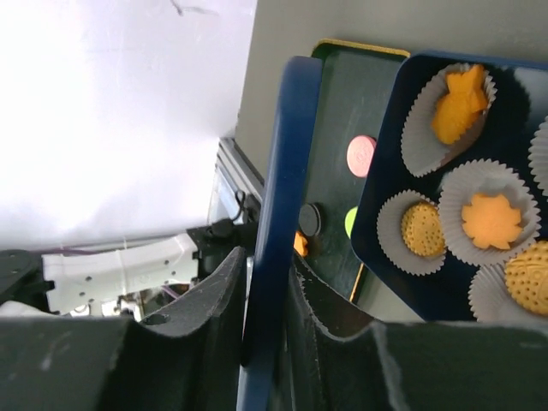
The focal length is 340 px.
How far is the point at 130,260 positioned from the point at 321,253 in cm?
26.4

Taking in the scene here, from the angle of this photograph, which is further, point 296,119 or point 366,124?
point 366,124

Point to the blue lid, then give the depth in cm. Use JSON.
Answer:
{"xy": [272, 214], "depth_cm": 10.3}

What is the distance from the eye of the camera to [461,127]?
25.5 cm

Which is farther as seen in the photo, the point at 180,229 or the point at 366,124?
the point at 180,229

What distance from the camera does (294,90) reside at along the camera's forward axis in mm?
96

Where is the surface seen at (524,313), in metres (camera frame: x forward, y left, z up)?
(0.224, -0.169, -0.071)

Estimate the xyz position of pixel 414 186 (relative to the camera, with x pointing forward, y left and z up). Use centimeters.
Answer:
(31.3, -13.2, 2.1)

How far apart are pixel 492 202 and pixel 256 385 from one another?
0.730 feet

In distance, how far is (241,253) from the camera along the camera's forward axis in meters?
0.13

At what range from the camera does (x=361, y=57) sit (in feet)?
1.20

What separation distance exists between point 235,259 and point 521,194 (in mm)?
210

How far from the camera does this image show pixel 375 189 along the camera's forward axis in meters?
0.32

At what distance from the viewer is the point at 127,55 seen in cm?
62.7

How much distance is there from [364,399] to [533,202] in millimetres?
237

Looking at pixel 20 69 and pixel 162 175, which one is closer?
pixel 20 69

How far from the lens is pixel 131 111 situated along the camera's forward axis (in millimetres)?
691

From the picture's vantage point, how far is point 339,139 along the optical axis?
1.352 feet
